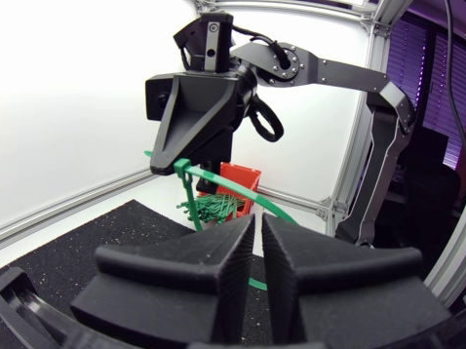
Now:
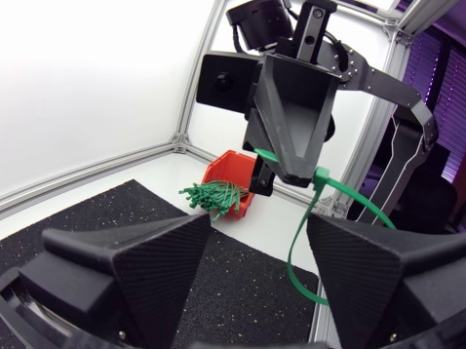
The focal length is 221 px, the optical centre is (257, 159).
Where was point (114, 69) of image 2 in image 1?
[105, 96]
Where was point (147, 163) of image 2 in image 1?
[147, 183]
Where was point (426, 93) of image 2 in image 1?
[418, 83]
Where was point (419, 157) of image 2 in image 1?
[400, 141]
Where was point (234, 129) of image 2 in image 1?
hidden
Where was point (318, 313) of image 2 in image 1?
hidden
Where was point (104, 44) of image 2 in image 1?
[93, 72]
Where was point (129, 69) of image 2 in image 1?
[119, 94]
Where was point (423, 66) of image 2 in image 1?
[412, 57]
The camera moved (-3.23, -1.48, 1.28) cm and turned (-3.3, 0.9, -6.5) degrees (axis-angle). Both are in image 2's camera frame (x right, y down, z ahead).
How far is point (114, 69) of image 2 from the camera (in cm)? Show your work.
In image 1: (105, 96)
Lens distortion: too large to triangulate
Estimated depth ≈ 50.3 cm
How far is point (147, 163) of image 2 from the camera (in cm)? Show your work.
In image 1: (147, 183)
Lens distortion: too large to triangulate
Estimated depth ≈ 75.6 cm
